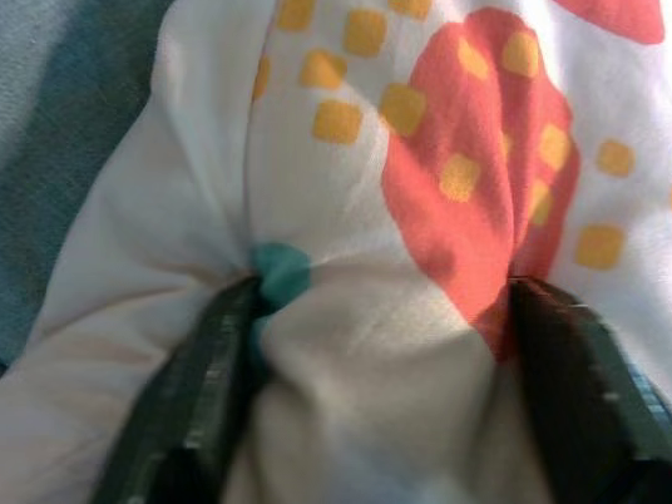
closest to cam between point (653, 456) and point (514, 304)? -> Point (653, 456)
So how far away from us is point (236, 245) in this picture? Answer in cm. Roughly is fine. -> 10 centimeters
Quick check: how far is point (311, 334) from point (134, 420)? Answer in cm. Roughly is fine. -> 3 centimeters
